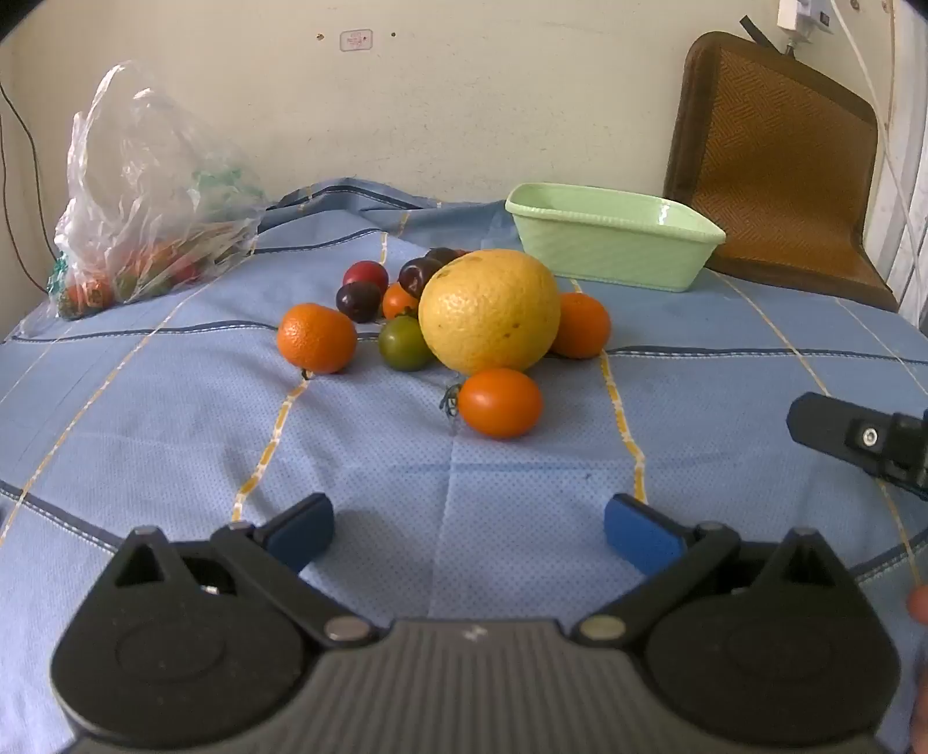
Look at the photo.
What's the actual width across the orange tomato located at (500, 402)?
roughly 3.4 centimetres

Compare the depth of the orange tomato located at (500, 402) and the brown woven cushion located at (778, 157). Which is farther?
The brown woven cushion, by depth.

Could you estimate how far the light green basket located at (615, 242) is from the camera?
28.1 centimetres or so.

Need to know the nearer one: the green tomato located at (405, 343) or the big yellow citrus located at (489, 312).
The big yellow citrus is the nearer one.

